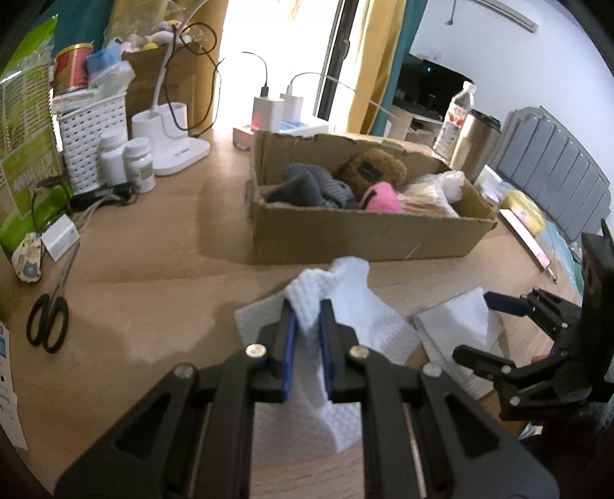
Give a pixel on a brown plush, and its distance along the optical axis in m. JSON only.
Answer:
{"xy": [374, 169], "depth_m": 0.236}

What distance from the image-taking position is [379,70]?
0.788 metres

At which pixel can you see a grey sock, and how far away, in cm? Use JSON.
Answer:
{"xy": [307, 188], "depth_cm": 18.1}

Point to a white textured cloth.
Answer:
(338, 319)

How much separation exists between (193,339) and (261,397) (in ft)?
0.308

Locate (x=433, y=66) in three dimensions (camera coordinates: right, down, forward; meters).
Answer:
(1.004, -1.420, 1.221)

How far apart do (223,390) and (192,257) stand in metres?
0.146

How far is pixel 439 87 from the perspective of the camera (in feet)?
4.181

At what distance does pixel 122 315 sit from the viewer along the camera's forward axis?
13.0 cm

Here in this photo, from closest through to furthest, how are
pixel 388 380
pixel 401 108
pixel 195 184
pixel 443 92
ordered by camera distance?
pixel 388 380 → pixel 195 184 → pixel 401 108 → pixel 443 92

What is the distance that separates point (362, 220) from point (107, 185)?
11.31 inches

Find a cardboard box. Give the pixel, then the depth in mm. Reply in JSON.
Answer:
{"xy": [365, 230], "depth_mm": 167}

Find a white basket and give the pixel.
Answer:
(90, 134)

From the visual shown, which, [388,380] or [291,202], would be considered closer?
[388,380]

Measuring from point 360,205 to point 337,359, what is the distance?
7.06 inches

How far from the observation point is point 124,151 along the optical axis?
0.603 feet

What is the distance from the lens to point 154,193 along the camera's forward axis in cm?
22.6

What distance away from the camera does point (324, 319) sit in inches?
4.01

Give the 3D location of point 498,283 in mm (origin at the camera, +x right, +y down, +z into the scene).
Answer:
(250, 46, 226)

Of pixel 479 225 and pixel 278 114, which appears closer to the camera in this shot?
pixel 479 225

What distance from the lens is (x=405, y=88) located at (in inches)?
52.33

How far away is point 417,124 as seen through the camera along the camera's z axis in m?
1.246
